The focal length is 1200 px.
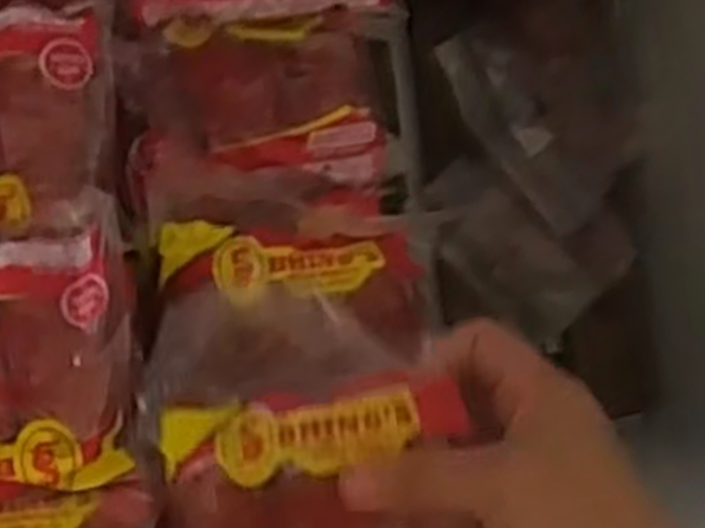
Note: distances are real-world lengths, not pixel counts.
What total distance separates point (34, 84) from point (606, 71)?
0.498 m

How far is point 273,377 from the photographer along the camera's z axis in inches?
18.51

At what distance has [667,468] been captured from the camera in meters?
0.880

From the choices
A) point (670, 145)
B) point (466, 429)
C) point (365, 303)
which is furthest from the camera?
point (670, 145)

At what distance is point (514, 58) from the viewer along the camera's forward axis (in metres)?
0.842

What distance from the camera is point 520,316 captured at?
85.6 centimetres

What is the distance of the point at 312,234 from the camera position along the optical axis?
529 millimetres

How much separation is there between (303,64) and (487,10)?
1.016ft

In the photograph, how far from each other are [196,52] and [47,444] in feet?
0.669

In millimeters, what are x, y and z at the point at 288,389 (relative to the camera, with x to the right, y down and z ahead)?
(-25, 49, 470)

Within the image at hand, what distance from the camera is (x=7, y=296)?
43.8 centimetres

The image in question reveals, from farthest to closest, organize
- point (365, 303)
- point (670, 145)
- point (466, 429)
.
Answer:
point (670, 145), point (365, 303), point (466, 429)

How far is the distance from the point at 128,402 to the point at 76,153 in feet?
0.335

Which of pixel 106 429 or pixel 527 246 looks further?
pixel 527 246

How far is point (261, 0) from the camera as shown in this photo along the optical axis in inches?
21.67

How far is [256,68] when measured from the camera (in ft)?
1.803

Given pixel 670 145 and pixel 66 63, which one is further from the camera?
pixel 670 145

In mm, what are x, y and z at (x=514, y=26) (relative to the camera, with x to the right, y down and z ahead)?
(106, -159, 844)

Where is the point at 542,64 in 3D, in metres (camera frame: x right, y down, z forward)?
(0.125, -0.133, 0.846)

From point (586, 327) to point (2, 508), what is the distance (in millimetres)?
517

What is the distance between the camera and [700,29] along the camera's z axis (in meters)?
0.811

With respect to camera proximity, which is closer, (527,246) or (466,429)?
(466,429)

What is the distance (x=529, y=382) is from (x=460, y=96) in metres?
0.418
